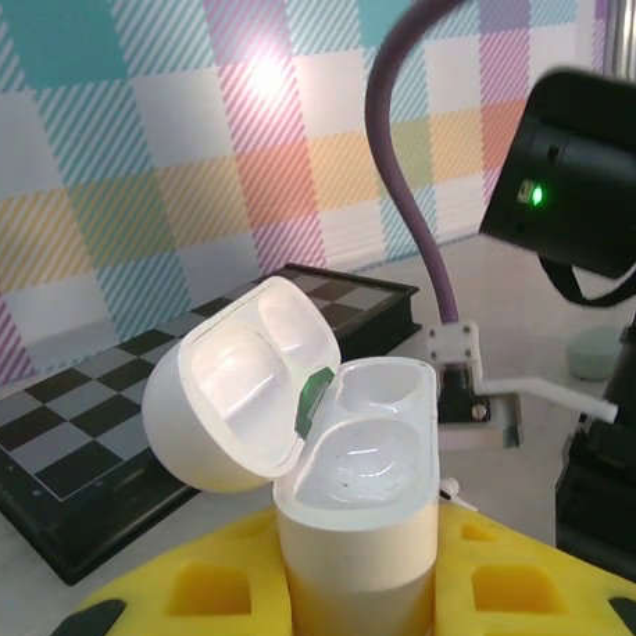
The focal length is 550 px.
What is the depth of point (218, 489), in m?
0.07
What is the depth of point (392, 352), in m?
0.50
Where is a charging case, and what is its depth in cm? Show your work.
Location: (253, 403)
Edge pixels: (217, 316), (431, 583)
Size in pixels = sqrt((431 - 217)**2 + (583 - 316)**2) = 342 px
Actual size ~ 4.5 cm
Depth = focal length * actual size / size in pixels = 550 * 4.5 / 342 = 7.2 cm
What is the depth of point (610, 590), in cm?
6.2
